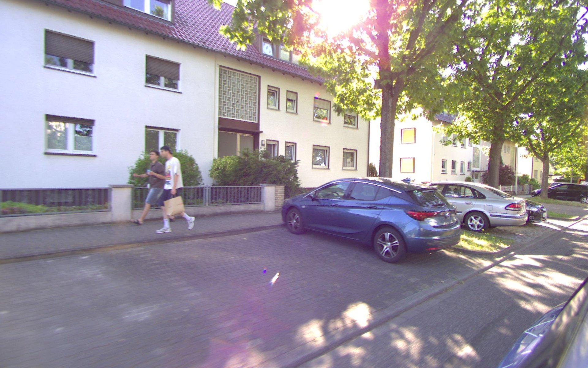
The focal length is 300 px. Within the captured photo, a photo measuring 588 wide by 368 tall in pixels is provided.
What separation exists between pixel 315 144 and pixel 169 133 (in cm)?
880

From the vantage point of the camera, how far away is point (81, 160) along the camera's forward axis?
11013mm

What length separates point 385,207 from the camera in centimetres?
560

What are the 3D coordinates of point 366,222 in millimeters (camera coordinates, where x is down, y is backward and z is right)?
(778, -5830, 1463)

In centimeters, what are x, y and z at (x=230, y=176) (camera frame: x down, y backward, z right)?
(-15, -1279, -250)

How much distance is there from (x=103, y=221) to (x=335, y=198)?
18.1ft

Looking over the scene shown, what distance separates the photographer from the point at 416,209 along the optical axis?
521 cm

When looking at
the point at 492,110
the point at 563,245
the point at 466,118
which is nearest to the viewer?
the point at 563,245

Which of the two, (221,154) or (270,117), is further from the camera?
(270,117)

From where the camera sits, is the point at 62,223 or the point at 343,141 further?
the point at 343,141

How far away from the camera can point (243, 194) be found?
39.8 feet

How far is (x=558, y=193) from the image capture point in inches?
932

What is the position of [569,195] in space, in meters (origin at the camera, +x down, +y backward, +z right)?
(1.09, -23.20, 21.32)

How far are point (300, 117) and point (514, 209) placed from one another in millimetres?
11757

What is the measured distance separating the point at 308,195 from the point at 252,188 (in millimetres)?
4482

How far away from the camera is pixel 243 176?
12179 millimetres

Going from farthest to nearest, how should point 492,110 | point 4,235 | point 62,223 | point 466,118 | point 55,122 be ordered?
point 466,118, point 492,110, point 55,122, point 62,223, point 4,235

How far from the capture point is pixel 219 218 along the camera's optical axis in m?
8.55

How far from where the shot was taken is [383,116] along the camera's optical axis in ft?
30.3

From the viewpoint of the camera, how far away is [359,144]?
2138cm

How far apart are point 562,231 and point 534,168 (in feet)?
160

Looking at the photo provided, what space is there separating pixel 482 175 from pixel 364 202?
3629cm
